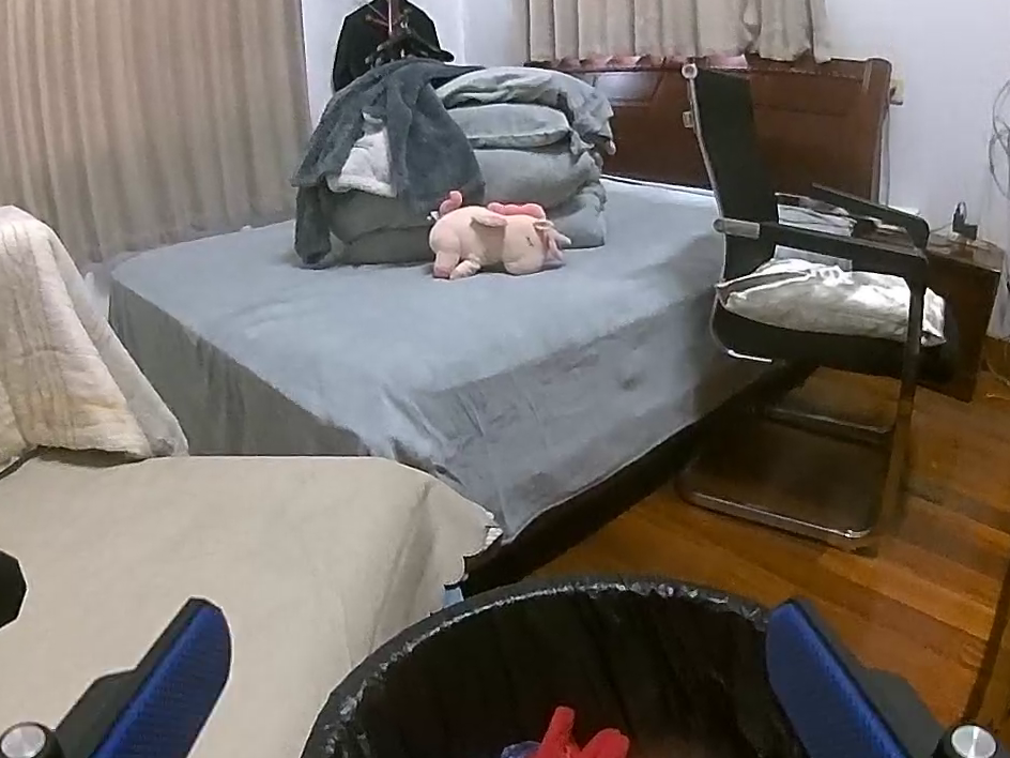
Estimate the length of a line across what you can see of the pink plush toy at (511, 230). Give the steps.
Actual span: about 28.4 cm
Endpoints: (429, 236), (556, 228)
Span in the image = sqrt((556 - 429)^2 + (236 - 228)^2) = 127 px
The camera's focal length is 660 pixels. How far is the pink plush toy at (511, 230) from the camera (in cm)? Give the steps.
Depth = focal length * actual span / span in the image = 660 * 28.4 / 127 = 147.6 cm
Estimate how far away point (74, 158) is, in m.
2.017
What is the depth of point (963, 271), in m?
1.617
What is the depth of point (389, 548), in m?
0.541
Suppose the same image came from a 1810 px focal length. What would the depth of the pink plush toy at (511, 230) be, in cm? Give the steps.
Depth = focal length * actual span / span in the image = 1810 * 28.4 / 127 = 404.8 cm
